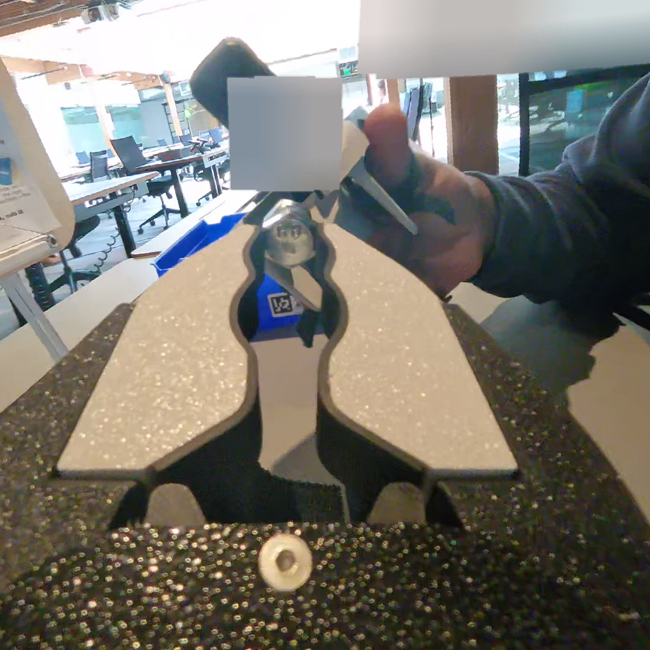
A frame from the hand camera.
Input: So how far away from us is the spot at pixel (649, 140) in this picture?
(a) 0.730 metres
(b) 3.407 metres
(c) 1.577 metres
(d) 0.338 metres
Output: (d)
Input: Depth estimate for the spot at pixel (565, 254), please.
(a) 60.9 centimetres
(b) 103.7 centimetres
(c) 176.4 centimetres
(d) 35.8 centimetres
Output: (d)
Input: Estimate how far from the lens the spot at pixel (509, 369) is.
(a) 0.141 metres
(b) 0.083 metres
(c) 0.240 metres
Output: (b)
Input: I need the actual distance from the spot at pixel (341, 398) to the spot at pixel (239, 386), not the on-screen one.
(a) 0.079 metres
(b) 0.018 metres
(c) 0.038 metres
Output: (b)
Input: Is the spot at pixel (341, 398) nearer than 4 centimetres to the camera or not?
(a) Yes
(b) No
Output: (b)
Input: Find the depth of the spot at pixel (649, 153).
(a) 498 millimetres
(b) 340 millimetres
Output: (b)
